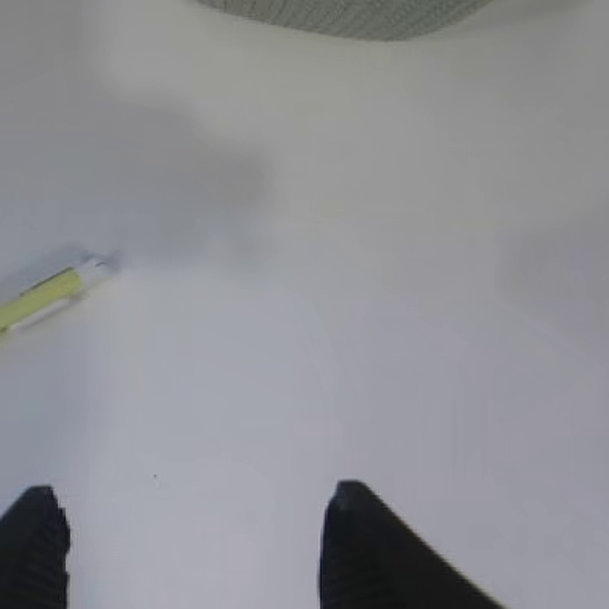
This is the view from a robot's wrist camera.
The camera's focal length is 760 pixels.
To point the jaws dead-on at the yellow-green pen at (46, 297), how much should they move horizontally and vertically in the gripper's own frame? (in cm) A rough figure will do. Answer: Left: 5cm, then down: 4cm
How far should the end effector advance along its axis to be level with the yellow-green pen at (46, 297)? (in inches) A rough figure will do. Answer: 7in
